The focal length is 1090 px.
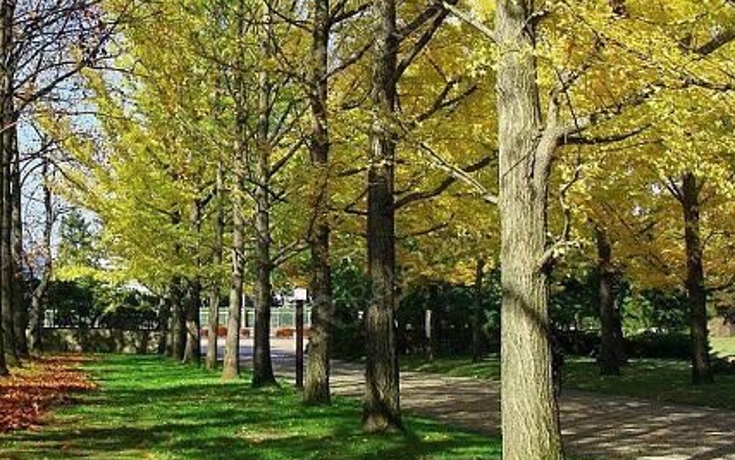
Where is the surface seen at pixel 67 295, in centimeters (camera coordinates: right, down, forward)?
(-1382, 307, 4908)

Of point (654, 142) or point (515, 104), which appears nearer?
point (515, 104)

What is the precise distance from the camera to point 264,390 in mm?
20142

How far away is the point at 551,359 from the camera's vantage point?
9.43 metres

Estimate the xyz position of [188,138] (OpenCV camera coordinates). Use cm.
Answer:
(-375, -191, 2256)

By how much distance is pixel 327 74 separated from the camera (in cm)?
1626

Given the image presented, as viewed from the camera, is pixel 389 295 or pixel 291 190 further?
pixel 291 190

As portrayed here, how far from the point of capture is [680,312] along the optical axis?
47920 mm

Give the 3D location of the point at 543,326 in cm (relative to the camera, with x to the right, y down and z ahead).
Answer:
(139, 78, 929)

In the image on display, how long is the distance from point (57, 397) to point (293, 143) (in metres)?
6.67

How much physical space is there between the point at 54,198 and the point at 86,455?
107 feet

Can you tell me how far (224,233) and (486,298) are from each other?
19852mm

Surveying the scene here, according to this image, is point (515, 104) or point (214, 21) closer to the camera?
point (515, 104)

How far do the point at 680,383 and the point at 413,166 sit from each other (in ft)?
47.5

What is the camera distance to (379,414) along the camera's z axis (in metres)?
13.6

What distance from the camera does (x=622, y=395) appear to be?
24699mm

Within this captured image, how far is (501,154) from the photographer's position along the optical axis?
9584 millimetres

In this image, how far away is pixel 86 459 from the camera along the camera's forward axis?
10384 mm

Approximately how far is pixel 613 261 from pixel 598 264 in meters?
0.83

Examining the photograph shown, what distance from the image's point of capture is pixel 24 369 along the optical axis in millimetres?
24619

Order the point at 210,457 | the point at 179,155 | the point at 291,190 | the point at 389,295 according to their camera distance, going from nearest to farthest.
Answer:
the point at 210,457, the point at 389,295, the point at 291,190, the point at 179,155

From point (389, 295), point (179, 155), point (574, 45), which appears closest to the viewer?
point (574, 45)

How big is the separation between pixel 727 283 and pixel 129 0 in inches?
815
